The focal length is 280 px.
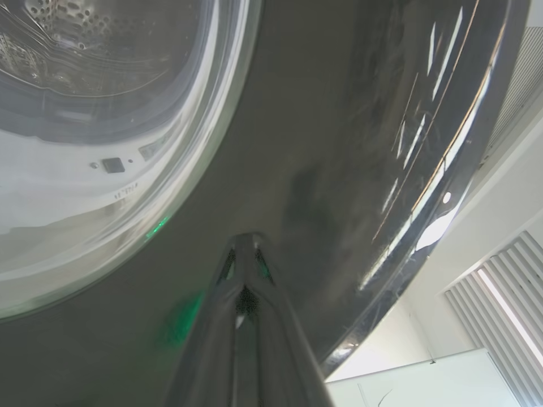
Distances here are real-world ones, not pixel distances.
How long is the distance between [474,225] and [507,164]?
0.49 m

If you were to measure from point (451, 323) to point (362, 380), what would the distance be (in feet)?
4.79

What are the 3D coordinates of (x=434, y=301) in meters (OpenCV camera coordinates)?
(1.384, 0.836, 2.477)

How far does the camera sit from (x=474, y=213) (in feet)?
6.74

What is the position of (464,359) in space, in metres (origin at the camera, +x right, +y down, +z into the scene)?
(0.952, 0.776, 1.435)

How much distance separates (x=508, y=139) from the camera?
5.696 ft

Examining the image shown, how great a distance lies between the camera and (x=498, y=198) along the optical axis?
6.219 feet

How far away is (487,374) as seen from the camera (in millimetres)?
1400

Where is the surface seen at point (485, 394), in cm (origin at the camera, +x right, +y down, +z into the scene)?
(100.2, 89.5, 134.5)

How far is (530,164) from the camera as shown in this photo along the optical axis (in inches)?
67.02

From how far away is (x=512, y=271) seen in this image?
192.5 cm

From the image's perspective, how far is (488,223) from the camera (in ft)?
6.51

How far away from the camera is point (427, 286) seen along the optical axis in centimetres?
250.6

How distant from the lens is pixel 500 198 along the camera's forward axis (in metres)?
1.89
